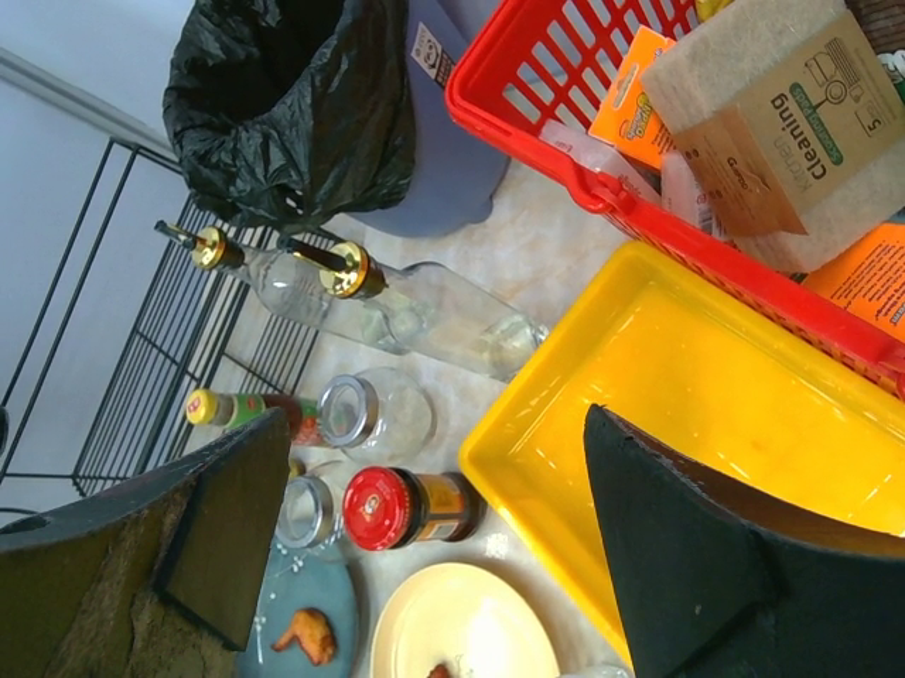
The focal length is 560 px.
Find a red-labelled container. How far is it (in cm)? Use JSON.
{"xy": [529, 60], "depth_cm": 36.3}
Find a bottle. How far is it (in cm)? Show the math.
Location: (439, 314)
Edges: (403, 345), (448, 270)
Apparent span = √((448 - 403)² + (345 - 270)²) = 87 px
Physical span ≈ 6.3 cm
Depth = focal length · physical span / apparent span = 560 · 6.3 / 87 = 40.6 cm
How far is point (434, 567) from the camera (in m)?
0.520
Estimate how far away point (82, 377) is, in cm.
80.5
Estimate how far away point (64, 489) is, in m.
0.783
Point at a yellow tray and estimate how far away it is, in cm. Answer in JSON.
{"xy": [655, 345], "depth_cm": 48.0}
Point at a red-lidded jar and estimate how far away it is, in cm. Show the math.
Location: (393, 507)
Edges: (415, 473), (415, 541)
Apparent span = 541 - 473 = 68 px
Physical span ≈ 5.4 cm
Depth = focal length · physical span / apparent span = 560 · 5.4 / 68 = 44.5 cm
